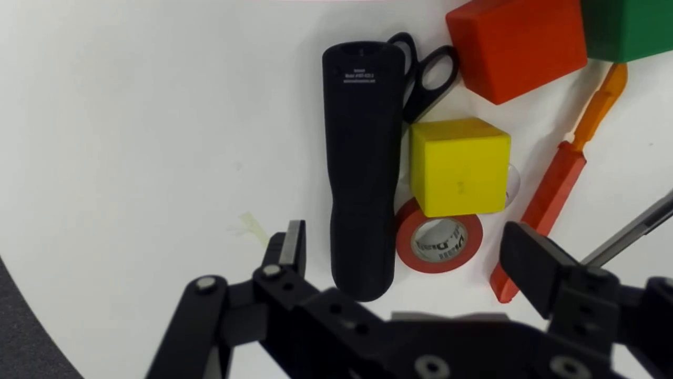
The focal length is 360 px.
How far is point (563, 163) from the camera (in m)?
0.254
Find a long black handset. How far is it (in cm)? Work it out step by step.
Position in the image: (363, 168)
Endpoints: (328, 172), (399, 170)
Size in the image = √((399 - 328)² + (172 - 170)²) = 71 px
Real size ≈ 4.8 cm
Distance = focal length × real size / size in the image = 360 × 4.8 / 71 = 24.3 cm
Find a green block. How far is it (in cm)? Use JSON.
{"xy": [628, 26], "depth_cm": 18.0}
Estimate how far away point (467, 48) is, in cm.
20.4
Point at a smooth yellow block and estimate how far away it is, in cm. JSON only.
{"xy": [460, 171], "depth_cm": 21.2}
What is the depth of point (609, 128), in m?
0.256
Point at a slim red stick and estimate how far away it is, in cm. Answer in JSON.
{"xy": [549, 194], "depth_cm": 26.2}
